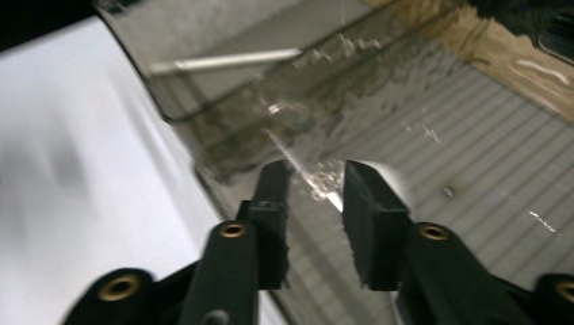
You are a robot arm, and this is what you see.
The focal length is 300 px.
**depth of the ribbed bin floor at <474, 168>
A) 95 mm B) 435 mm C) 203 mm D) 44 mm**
C

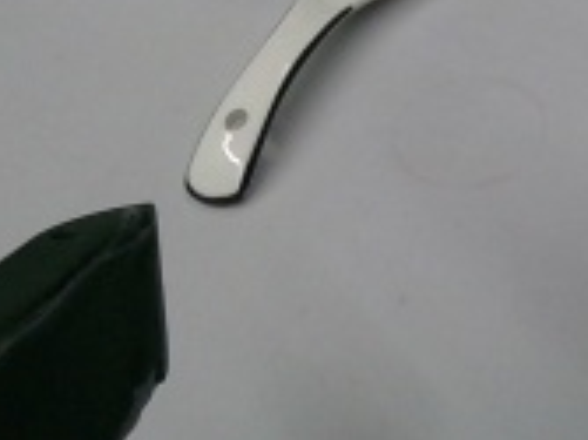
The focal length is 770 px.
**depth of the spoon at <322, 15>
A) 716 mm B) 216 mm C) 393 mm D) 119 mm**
B

